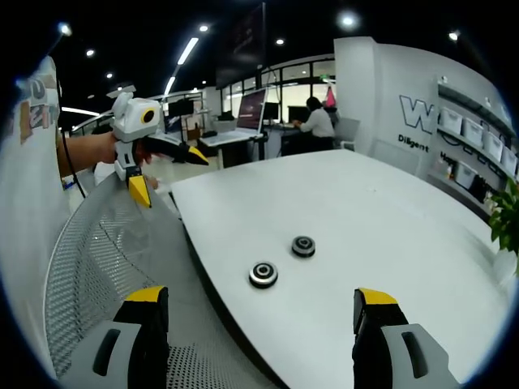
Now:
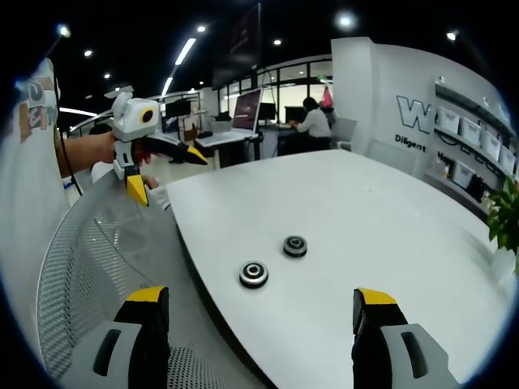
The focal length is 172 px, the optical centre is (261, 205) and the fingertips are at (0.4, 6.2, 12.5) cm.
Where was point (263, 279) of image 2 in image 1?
[273, 279]
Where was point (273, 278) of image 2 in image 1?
[282, 278]
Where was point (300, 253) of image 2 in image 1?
[308, 253]
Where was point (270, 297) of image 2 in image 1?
[279, 297]
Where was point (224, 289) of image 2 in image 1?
[233, 289]
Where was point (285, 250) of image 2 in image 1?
[294, 250]
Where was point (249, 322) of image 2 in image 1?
[259, 321]
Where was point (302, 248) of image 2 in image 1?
[310, 248]
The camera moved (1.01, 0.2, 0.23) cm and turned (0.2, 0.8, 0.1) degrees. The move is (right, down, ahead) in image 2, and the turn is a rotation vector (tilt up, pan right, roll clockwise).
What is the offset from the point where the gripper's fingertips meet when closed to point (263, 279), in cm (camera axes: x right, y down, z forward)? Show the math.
In image 1: (273, 279)
Lens distortion: small
Without the rotation = (273, 279) rotated by (-0.2, -0.8, -0.1) degrees = (271, 280)
Disparity in x = 271 - 263 = 8 px, too small to triangulate
Estimated depth ~ 22.9 cm
Right of the camera ~ 0.3 cm
Down from the camera ~ 10.5 cm
From the fingertips = (right, down, depth) - fingertips = (0.3, 10.5, 22.9) - (0.4, 6.2, 12.5) = (-0.1, 4.3, 10.4) cm
Would closing now pinch that exact spot? no
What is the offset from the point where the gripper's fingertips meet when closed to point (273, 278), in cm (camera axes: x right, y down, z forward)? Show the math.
In image 1: (282, 278)
Lens distortion: small
Without the rotation = (282, 278) rotated by (-0.2, -0.8, -0.1) degrees = (280, 279)
Disparity in x = 280 - 273 = 7 px, too small to triangulate
Estimated depth ~ 24.9 cm
Right of the camera ~ 1.9 cm
Down from the camera ~ 11.3 cm
From the fingertips = (right, down, depth) - fingertips = (1.9, 11.3, 24.9) - (0.4, 6.2, 12.5) = (1.5, 5.1, 12.4) cm
Would closing now pinch that exact spot? no
